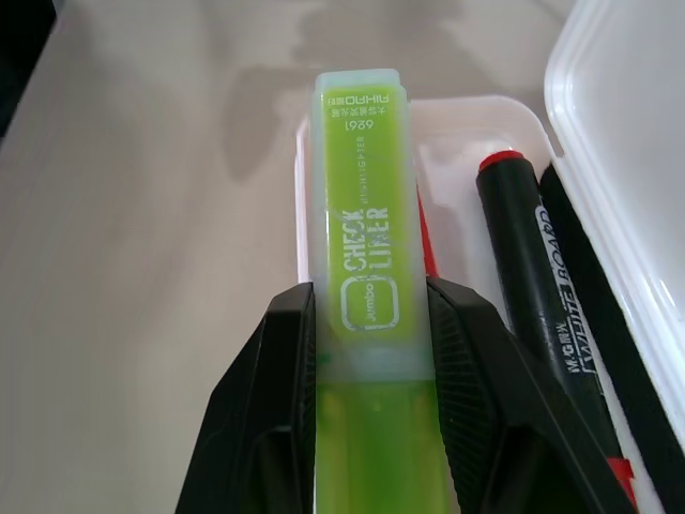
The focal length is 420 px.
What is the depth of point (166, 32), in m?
0.192
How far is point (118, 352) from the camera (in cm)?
12.7
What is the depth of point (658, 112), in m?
0.116
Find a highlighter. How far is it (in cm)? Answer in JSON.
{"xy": [363, 205], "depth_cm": 9.8}
